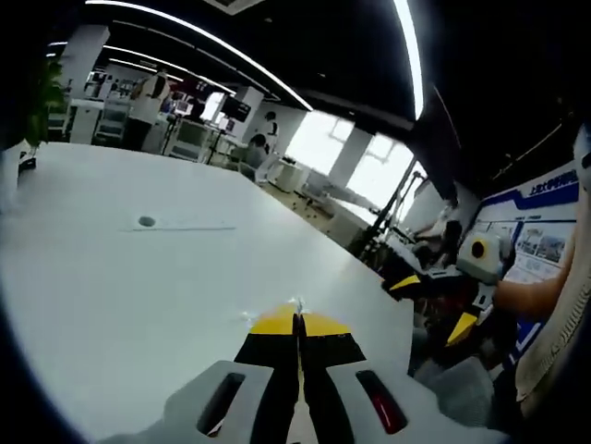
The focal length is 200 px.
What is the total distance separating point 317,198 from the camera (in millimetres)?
4519

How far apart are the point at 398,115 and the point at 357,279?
175.21 inches

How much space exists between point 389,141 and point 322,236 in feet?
15.468

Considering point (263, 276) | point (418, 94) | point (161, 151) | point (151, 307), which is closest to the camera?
point (151, 307)

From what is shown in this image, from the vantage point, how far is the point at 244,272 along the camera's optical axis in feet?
1.239

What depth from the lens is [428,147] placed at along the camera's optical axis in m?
0.697

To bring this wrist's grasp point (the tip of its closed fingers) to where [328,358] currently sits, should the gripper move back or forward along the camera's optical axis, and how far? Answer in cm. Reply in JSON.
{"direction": "back", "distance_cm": 6.4}

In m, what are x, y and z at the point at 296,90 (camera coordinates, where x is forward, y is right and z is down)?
(4.447, -0.058, -3.568)

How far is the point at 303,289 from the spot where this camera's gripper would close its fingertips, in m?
0.320

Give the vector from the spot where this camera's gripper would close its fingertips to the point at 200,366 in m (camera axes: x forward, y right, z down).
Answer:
(0.039, -0.114, 0.121)

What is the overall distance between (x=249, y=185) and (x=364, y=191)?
423.8 cm

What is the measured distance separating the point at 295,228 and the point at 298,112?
5.893 m

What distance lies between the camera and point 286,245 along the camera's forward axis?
1.935 feet

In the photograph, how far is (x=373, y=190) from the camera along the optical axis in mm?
4643

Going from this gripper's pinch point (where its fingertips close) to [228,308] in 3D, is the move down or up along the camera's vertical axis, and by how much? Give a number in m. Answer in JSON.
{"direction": "down", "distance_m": 0.086}

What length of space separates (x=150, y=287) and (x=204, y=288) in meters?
0.093

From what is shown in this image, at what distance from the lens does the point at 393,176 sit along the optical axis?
172.49 inches

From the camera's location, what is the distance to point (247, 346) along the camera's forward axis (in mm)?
68

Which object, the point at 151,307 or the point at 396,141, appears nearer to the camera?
the point at 151,307

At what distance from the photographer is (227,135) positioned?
333.4 cm

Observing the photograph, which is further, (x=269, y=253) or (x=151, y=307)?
(x=269, y=253)

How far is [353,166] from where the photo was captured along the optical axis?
4.876 m

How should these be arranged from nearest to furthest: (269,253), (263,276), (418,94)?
(263,276) → (269,253) → (418,94)

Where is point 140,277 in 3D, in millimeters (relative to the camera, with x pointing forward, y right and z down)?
(218, -243, 84)

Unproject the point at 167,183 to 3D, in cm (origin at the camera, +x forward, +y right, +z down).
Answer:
(53.2, -43.4, -12.7)

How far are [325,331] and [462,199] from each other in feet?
16.144

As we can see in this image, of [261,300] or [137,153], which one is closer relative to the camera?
[261,300]
